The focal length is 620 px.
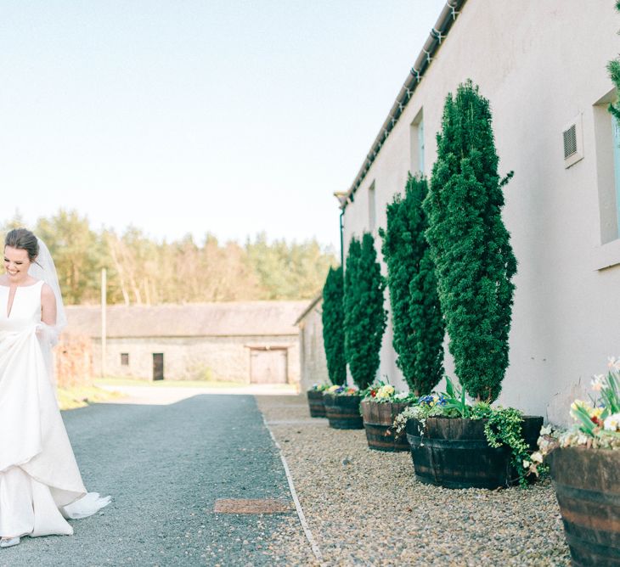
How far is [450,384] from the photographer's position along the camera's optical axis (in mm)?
5512

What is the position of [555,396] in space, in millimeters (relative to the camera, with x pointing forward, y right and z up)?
(5750, 2255, -1043)

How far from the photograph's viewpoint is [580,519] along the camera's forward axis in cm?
278

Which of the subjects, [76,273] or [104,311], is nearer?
[104,311]

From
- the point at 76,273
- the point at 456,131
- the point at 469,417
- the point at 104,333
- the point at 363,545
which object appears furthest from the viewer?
the point at 76,273

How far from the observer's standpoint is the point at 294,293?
58.9 metres

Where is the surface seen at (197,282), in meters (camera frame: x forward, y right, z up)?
(52.09, -9.38, 0.11)

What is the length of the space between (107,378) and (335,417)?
105ft

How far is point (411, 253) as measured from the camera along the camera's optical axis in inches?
308

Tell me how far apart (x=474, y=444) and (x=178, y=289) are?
1914 inches

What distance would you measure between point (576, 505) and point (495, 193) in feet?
11.9

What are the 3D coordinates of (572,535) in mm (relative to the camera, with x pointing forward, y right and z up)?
(2848, 1198, -1148)

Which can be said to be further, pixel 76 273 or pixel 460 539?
pixel 76 273

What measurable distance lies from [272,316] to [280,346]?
2.68 metres

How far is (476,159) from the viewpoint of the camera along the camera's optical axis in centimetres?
585

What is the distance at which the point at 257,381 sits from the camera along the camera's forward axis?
126 feet

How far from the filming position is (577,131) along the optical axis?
520 cm

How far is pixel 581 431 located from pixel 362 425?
7.42 metres

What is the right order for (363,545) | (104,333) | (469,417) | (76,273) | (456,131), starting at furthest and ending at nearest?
(76,273)
(104,333)
(456,131)
(469,417)
(363,545)

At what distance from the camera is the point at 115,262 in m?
51.5

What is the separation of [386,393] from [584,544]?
484 centimetres

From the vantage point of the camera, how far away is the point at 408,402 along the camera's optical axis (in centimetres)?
708
